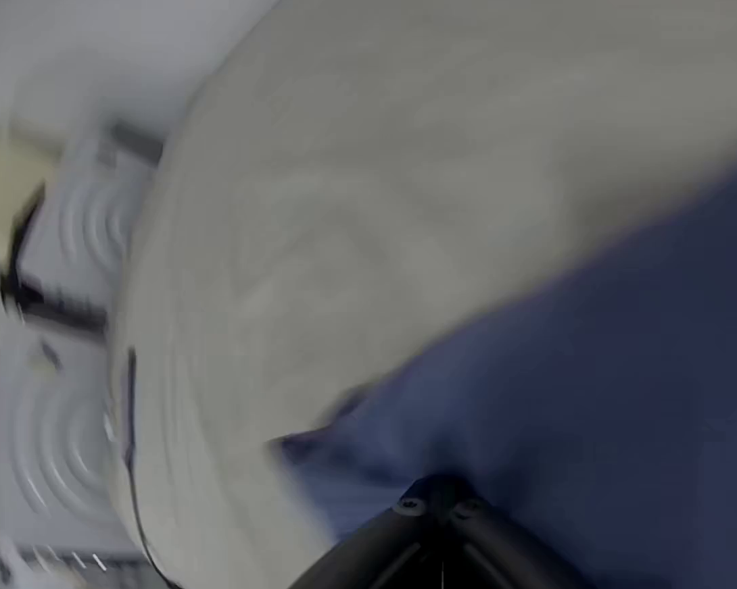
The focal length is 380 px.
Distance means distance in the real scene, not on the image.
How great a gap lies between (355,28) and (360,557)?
0.905 ft

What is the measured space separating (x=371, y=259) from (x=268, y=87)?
28.3 centimetres

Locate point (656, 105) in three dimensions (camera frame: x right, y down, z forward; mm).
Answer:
(73, -53, 74)

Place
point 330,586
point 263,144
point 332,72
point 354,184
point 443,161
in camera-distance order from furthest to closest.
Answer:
point 263,144 > point 332,72 > point 354,184 > point 443,161 > point 330,586

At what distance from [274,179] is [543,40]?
0.189 metres

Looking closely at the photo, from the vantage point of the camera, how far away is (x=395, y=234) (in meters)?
0.141

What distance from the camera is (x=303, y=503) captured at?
16.0cm

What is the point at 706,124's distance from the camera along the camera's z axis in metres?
0.063

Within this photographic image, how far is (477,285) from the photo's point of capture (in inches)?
4.35

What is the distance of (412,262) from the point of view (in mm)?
132

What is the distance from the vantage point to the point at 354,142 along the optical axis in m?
0.178

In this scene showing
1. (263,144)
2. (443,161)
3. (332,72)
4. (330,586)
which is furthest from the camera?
(263,144)

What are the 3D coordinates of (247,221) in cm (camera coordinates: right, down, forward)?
(-9.0, -5.4, 27.4)

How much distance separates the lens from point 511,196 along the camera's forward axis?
0.344 feet

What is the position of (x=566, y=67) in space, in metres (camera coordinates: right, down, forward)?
(0.058, -0.072, 0.095)

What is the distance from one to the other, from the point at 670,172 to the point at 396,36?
160mm

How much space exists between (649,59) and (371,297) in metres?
0.124

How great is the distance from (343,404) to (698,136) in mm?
149

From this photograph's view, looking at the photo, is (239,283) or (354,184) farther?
(239,283)

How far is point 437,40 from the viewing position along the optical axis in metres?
0.147

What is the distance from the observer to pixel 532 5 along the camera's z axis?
4.26 inches

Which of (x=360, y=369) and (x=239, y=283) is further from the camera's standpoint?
(x=239, y=283)
